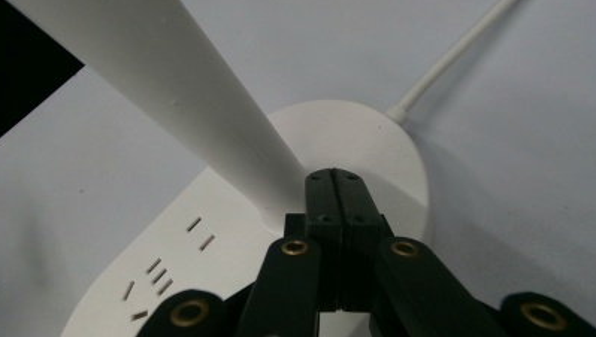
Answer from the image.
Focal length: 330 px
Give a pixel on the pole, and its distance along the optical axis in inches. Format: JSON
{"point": [168, 88], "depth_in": 2.6}
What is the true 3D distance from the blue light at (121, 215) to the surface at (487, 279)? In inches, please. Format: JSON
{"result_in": null}
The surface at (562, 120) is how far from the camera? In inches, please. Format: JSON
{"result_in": 5.3}
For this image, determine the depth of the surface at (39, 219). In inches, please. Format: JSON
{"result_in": 9.6}
